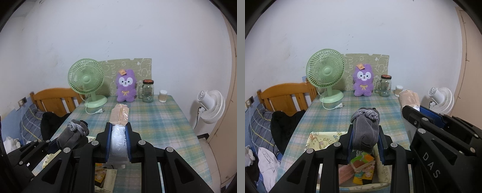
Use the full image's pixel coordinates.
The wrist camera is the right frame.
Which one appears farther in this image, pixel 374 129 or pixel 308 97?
pixel 308 97

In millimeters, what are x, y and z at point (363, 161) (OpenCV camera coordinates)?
(-2, 134, 181)

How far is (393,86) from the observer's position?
0.71 meters

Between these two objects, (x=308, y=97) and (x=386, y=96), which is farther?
(x=308, y=97)

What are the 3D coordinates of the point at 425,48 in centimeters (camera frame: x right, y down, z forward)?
(53.2, -48.5, 54.5)

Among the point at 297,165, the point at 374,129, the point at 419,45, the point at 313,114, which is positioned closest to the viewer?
the point at 297,165

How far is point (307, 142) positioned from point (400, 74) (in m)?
0.73

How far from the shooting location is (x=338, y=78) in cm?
48.4

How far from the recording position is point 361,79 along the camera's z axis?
1.883 ft

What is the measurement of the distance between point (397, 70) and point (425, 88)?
1.230 feet

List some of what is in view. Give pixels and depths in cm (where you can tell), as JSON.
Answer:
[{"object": "glass jar", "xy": [385, 87]}, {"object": "purple plush toy", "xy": [363, 81], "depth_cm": 57.4}, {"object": "colourful packets", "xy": [363, 168], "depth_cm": 18.6}, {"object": "gray drawstring pouch", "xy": [365, 130], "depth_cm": 9.1}, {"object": "orange tag", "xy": [360, 66], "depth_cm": 58.1}, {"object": "storage box", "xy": [379, 184]}]

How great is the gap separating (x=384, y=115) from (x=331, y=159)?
417 mm

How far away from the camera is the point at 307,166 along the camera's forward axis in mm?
43

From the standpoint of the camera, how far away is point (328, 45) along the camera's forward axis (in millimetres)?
500

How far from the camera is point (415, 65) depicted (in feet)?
2.07

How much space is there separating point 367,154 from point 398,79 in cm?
64.7

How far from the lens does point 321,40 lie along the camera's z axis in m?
0.47

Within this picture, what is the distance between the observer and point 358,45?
53.2 centimetres
